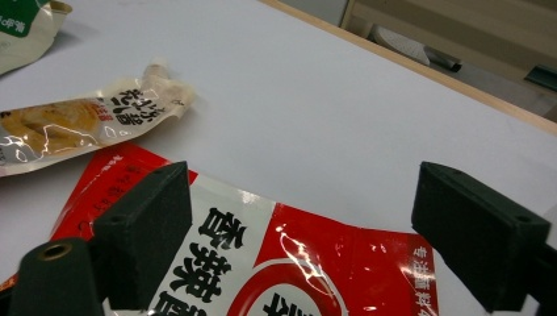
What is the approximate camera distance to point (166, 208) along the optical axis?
7.8cm

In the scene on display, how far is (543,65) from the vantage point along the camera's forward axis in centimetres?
107.0

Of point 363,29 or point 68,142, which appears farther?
point 363,29

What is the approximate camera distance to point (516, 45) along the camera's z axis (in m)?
1.081

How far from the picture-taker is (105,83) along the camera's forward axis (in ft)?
0.832

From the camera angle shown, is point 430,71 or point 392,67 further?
point 430,71

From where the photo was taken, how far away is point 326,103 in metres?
0.294

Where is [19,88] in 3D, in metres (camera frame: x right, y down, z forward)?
(-0.211, -0.057, 0.231)

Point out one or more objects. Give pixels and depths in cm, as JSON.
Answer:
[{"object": "red pouch", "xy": [296, 262], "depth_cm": 16.9}]

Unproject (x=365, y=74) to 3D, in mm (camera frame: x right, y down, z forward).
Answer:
(109, -104, 351)

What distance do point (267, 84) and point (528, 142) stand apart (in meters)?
0.295

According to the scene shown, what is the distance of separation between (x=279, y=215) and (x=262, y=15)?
33.9cm

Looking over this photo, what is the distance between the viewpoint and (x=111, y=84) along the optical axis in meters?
0.247

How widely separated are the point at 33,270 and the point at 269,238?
0.438 feet

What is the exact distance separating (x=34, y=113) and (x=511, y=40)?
1448mm

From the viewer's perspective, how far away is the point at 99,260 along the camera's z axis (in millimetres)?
61

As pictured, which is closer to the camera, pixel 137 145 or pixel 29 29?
pixel 137 145

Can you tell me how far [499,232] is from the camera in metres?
0.067
